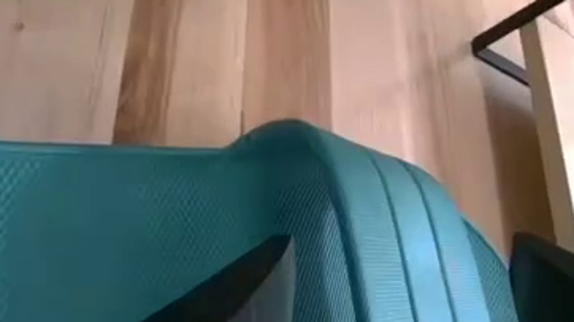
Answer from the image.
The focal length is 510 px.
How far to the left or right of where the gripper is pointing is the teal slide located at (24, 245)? Left by 0.086 meters.
